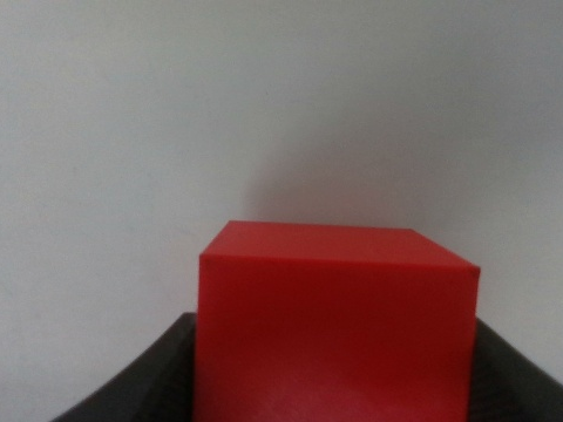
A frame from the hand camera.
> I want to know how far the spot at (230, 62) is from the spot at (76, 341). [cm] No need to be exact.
Approx. 9 centimetres
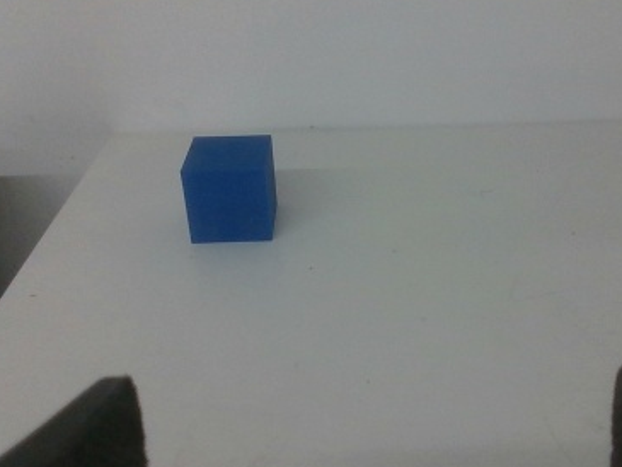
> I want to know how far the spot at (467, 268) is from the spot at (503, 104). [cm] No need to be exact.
Approx. 23 centimetres
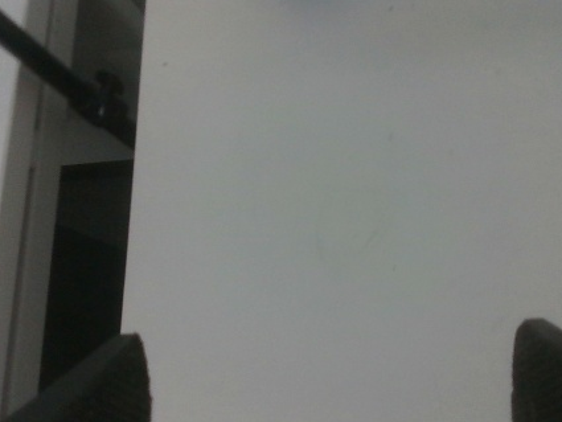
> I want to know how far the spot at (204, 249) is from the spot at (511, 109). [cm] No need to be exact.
Approx. 21 centimetres
